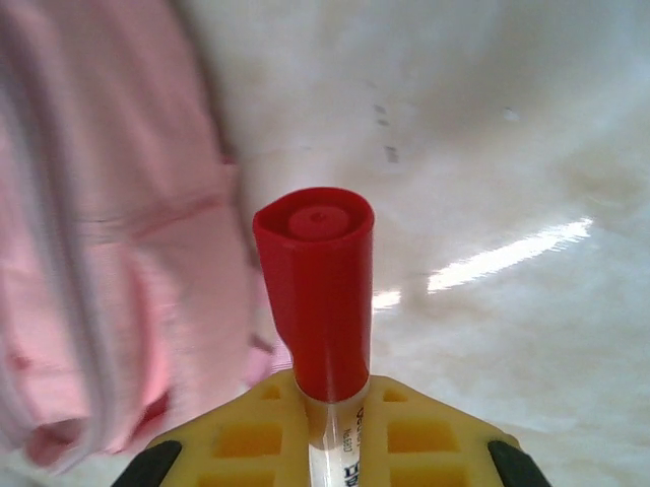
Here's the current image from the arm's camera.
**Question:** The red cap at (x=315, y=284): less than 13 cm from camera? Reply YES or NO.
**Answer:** YES

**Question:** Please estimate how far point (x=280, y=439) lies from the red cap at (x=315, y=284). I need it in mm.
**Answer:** 33 mm

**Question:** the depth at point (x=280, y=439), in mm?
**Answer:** 72 mm

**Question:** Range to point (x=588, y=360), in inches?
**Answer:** 6.0 in

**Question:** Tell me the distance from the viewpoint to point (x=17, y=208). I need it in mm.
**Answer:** 122 mm

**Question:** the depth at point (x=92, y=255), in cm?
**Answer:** 12.6 cm

